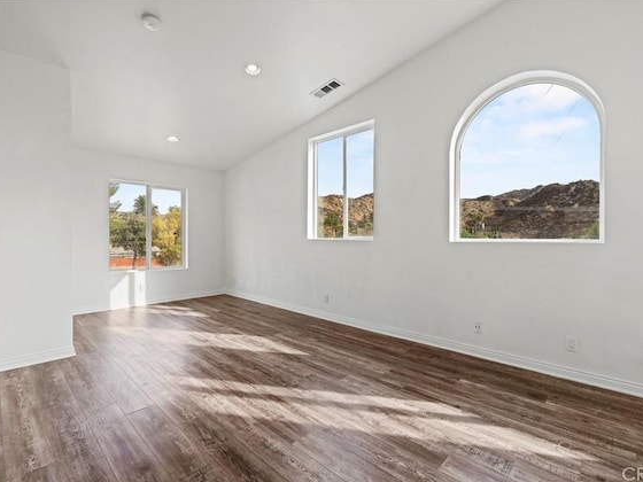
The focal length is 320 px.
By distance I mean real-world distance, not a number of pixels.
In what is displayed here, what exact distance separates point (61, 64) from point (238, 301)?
13.1 ft

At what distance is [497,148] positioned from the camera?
3.18 meters

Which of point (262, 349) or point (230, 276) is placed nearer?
point (262, 349)

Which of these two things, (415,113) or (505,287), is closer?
(505,287)

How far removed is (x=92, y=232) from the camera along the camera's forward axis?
5.14 m

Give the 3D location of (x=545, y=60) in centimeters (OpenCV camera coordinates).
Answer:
(196, -158, 273)

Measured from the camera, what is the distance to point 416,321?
359 centimetres

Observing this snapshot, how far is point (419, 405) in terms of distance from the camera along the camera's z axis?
222 cm

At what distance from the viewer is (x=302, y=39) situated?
315cm

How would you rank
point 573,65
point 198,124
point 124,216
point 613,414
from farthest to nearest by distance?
point 124,216 → point 198,124 → point 573,65 → point 613,414

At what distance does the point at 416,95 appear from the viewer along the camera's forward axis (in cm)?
360

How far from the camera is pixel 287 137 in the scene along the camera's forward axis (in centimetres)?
525

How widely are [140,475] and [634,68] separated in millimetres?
4114

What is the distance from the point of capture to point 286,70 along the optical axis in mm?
3596

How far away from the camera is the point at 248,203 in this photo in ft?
19.9

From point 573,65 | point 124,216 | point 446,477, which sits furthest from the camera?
point 124,216

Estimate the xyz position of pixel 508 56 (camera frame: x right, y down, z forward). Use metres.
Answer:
(1.75, -1.72, 2.95)

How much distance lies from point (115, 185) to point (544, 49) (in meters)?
6.02

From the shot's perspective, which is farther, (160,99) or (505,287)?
(160,99)

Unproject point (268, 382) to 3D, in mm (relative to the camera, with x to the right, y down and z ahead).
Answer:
(-421, 1138, 2627)

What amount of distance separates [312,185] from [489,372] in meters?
3.37

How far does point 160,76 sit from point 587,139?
13.6 feet

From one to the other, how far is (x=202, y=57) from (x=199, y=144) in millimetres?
2193
